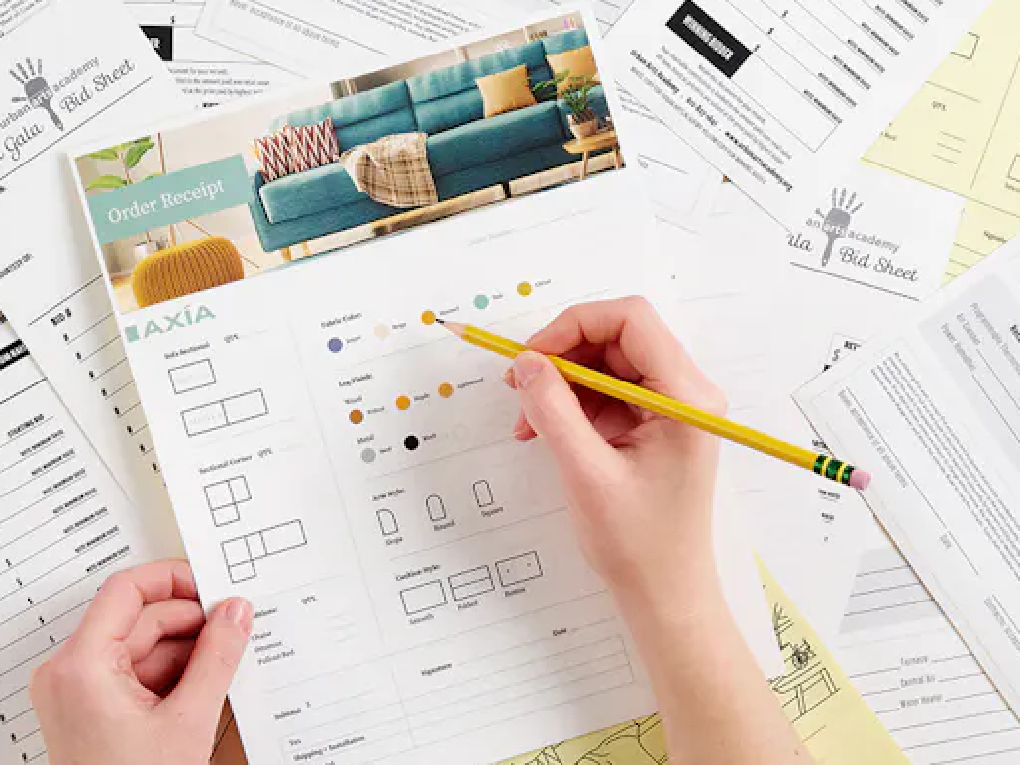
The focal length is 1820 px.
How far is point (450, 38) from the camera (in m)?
0.763
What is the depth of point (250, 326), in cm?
75.1
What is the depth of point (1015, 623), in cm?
77.0
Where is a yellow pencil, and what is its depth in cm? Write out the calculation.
Position in the image: (674, 409)
Opposite edges: (440, 322), (868, 484)
Size in the image = sqrt((868 - 440)**2 + (484 - 322)**2) = 458 px
True size ~ 17.7 cm
Depth = focal length * true size / size in the image = 1820 * 17.7 / 458 = 70.3 cm
